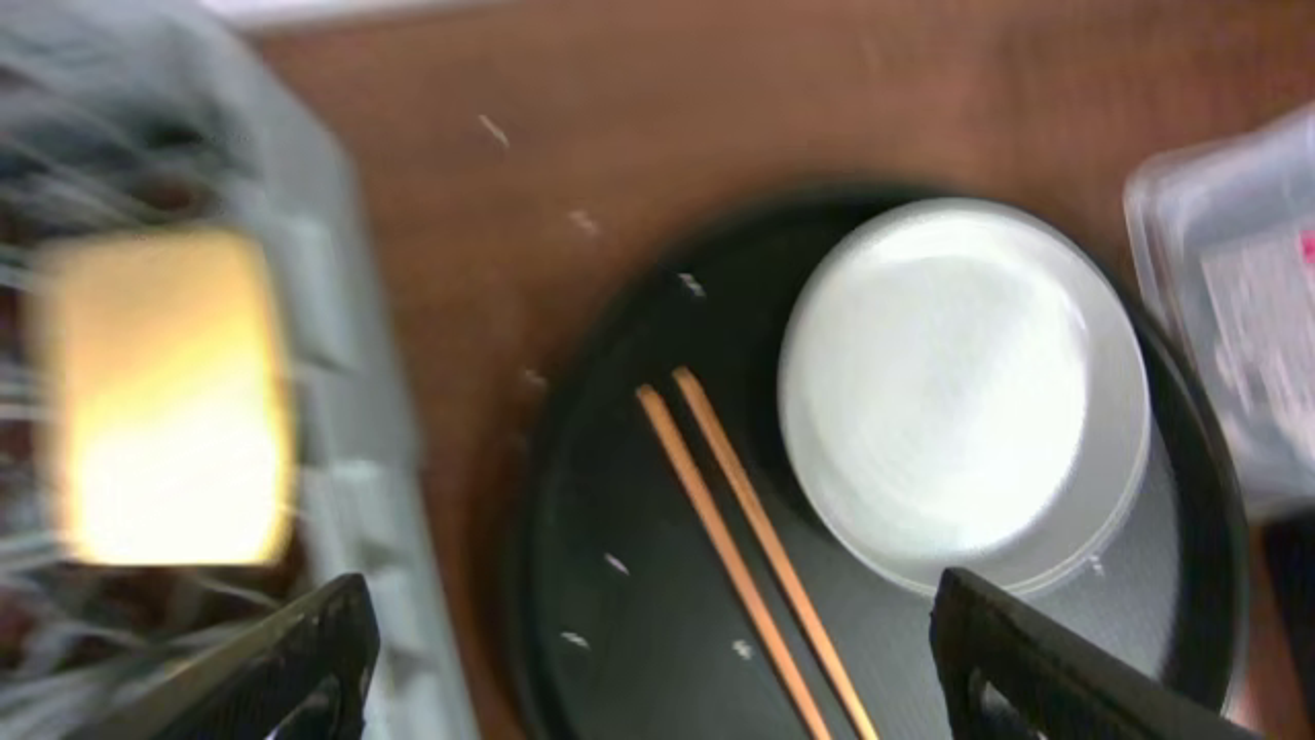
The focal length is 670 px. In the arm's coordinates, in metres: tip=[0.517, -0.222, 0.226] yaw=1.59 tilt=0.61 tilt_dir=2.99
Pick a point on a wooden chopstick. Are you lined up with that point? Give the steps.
Wooden chopstick: at (654, 408)
Where the gripper would land if lowered straight down: (600, 511)
Error right in the picture ≈ 0.024 m
Error up in the picture ≈ 0.050 m
Picture right, in the arm's axes = (cos(yaw), sin(yaw)) = (cos(1.59), sin(1.59)) = (-0.019, 1.000)
Picture up, in the arm's axes = (-sin(yaw), cos(yaw)) = (-1.000, -0.019)
Move = error right × picture right + error up × picture up = 0.024 × (-0.019, 1.000) + 0.050 × (-1.000, -0.019) = (-0.050, 0.023) m
Goal = tip + move = (0.517, -0.222) + (-0.050, 0.023) = (0.467, -0.199) m
Length of the move = √((-0.050)² + 0.023²) = 0.055 m
Lined up (within 0.02 m)? 0.055 ≥ 0.02, so no
